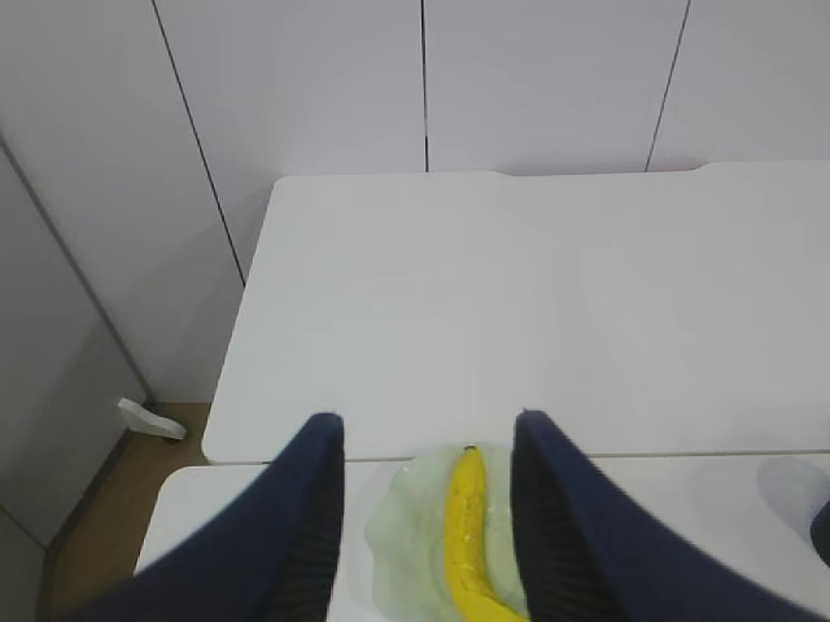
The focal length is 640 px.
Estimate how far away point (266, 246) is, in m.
1.035
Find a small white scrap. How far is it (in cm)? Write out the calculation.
Location: (149, 419)
Endpoints: (116, 408), (181, 440)
Size in pixels = √((181 - 116)² + (440 - 408)²) = 72 px
Physical size ≈ 17.7 cm
Distance from the camera = focal length · physical size / size in pixels = 640 · 17.7 / 72 = 157.3 cm
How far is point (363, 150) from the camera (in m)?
1.137
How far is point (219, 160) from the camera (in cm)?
115.3
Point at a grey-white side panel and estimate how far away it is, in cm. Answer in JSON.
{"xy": [65, 337], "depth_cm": 138.2}
